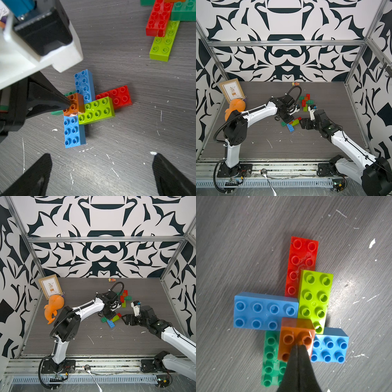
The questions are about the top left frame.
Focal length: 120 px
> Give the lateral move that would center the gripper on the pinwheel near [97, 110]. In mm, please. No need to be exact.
Left by 13 millimeters
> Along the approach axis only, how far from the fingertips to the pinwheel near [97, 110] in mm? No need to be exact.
96 millimeters
